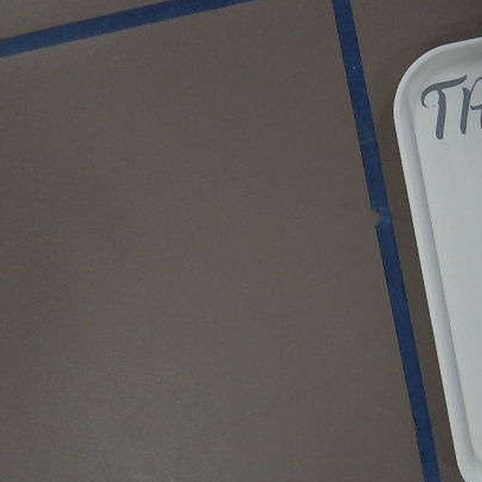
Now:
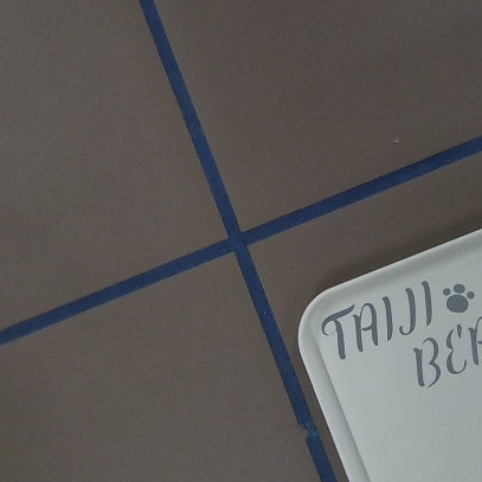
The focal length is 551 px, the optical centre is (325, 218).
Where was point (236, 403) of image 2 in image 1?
[301, 170]
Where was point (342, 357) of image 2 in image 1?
[439, 136]
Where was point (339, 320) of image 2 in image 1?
[444, 91]
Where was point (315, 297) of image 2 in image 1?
[422, 55]
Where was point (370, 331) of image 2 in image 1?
[479, 111]
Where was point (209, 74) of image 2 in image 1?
out of view
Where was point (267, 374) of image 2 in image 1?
[344, 143]
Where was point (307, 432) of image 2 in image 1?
[379, 218]
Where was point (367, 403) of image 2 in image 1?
[457, 195]
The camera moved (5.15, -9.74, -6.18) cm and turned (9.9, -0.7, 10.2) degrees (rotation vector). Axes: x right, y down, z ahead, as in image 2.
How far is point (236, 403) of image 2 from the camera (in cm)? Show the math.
In image 1: (301, 170)
Lens distortion: small
Without the rotation = (301, 170) rotated by (-9.9, 0.7, -10.2) degrees = (308, 269)
Shift in y = 269 - 403 = -134 px
Pixels from centre = 269 - 218 = 51 px
Depth = (focal length × move down - pixels from centre × move ahead) / shift = (551 × (-9.74) - 51 × (-6.18)) / (-134) = (-5366.74 - (-315.18)) / (-134) = -5051.56 / (-134) = 37.7 cm
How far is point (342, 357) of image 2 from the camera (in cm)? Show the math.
In image 1: (439, 136)
Lens distortion: small
Without the rotation = (439, 136) rotated by (-9.9, 0.7, -10.2) degrees = (437, 212)
Shift in y = 212 - 357 = -145 px
Pixels from centre = 212 - 218 = -6 px
Depth = (focal length × move down - pixels from centre × move ahead) / shift = (551 × (-9.74) - (-6) × (-6.18)) / (-145) = (-5366.74 - 37.08) / (-145) = -5403.82 / (-145) = 37.3 cm
